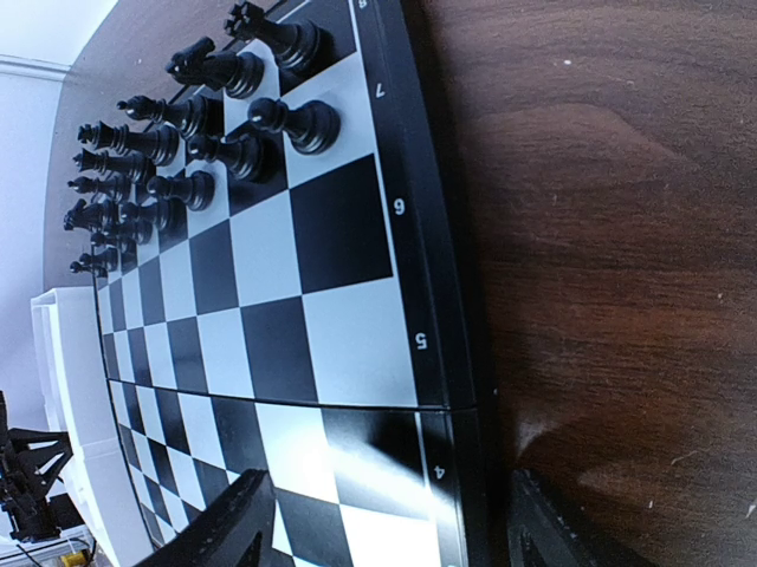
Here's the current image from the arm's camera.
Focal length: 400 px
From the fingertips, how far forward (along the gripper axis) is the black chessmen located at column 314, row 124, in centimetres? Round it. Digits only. 5
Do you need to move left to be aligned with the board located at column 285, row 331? yes
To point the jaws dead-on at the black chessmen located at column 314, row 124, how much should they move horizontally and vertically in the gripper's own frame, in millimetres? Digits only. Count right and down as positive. [-21, -85]
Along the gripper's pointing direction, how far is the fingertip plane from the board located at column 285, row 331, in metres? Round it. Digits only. 0.04
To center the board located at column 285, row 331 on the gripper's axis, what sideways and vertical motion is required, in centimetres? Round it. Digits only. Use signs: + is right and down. [-3, -3]
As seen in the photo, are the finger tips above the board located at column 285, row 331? no
